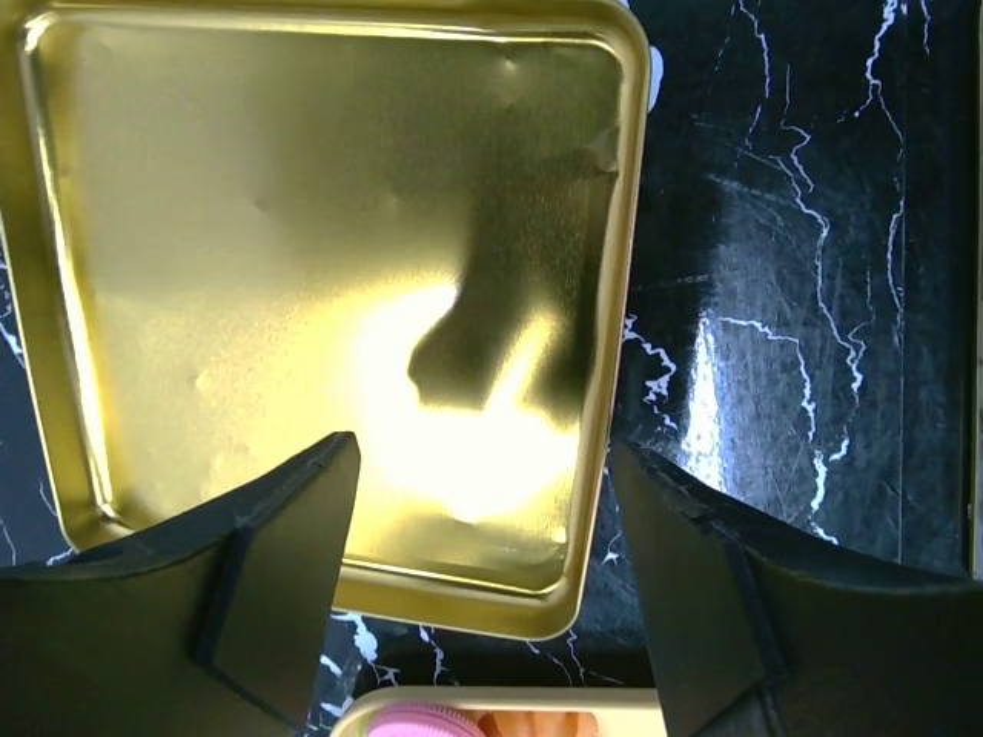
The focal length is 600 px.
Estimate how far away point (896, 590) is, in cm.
5.2
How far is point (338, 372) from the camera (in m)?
0.181
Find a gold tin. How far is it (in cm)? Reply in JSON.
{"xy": [298, 221], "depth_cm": 16.9}
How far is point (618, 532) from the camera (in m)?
0.184
